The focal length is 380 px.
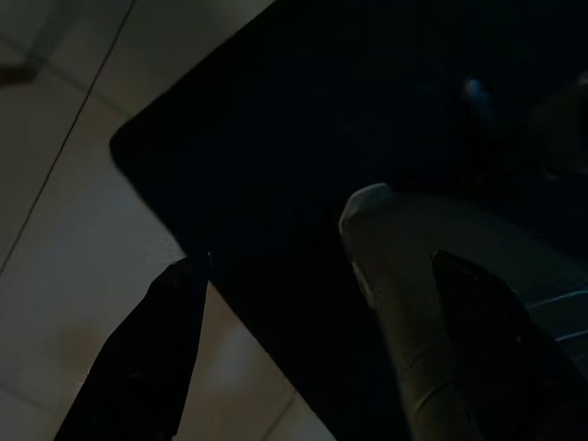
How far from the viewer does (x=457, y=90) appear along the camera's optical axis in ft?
1.831

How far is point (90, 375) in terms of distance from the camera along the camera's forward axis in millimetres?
71

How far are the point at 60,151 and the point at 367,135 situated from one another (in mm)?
526

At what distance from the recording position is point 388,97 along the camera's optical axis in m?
0.571

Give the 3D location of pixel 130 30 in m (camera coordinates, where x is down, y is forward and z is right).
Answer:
(-0.302, 0.586, -0.261)

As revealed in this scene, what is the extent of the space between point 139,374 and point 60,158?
0.708 meters

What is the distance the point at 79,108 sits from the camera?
625mm

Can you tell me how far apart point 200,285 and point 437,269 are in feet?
0.223

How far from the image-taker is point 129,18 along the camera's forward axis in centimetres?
58.1

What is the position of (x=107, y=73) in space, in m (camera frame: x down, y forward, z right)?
(-0.242, 0.605, -0.307)

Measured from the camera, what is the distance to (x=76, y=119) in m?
0.630

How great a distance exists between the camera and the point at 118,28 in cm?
58.7

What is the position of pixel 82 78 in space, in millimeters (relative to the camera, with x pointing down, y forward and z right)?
(-236, 612, -351)

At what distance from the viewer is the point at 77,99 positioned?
0.621m

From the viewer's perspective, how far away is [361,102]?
22.65 inches

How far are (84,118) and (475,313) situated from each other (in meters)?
0.699
